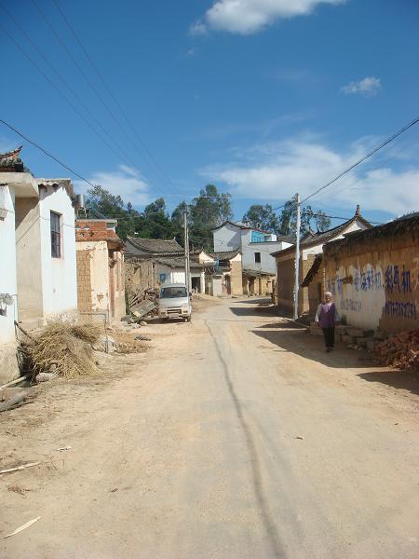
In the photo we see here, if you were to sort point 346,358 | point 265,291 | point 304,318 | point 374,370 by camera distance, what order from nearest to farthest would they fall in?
point 374,370
point 346,358
point 304,318
point 265,291

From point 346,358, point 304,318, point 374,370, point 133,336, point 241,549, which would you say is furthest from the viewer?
point 304,318

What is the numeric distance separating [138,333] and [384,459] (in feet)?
52.1

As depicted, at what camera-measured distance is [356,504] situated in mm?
3852

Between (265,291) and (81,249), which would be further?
(265,291)

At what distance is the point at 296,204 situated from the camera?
27359 millimetres

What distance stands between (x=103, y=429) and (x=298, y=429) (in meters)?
2.44

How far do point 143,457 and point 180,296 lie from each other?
2005cm

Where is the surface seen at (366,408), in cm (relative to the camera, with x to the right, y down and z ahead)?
(224, 184, 696)

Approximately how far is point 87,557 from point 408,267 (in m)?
10.5

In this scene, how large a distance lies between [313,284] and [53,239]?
45.1ft

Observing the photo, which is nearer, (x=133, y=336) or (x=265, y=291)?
(x=133, y=336)

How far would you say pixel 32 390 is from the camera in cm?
852

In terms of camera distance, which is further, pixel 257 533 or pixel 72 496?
pixel 72 496

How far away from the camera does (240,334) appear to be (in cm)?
1836

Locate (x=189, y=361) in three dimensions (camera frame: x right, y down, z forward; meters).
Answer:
(-0.50, 2.04, 12.08)

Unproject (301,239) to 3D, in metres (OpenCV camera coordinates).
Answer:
(7.07, -3.05, 37.53)

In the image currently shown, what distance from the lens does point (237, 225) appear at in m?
73.2

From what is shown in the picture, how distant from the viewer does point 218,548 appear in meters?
3.27

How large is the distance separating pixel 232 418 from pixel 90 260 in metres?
14.9

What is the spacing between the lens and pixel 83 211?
80.0 feet

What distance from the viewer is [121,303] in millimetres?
25312

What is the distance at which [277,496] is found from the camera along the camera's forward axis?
13.2 feet
